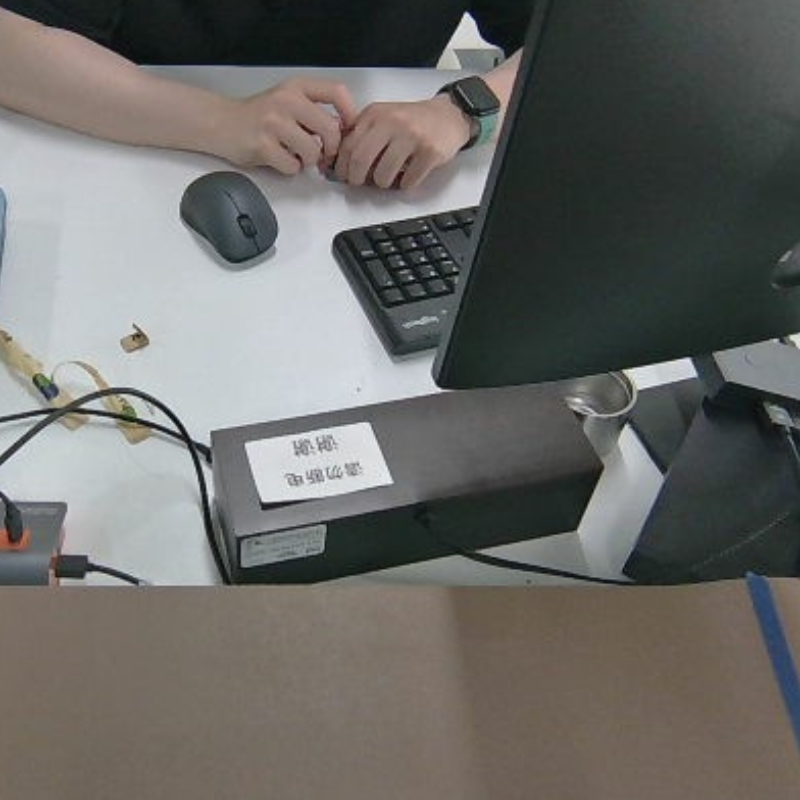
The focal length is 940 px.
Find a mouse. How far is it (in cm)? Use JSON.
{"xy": [227, 209], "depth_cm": 79.2}
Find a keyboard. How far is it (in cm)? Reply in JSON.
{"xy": [398, 264], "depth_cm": 76.5}
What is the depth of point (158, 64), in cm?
101.3
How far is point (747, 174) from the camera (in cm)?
42.4
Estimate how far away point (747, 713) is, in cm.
42.5
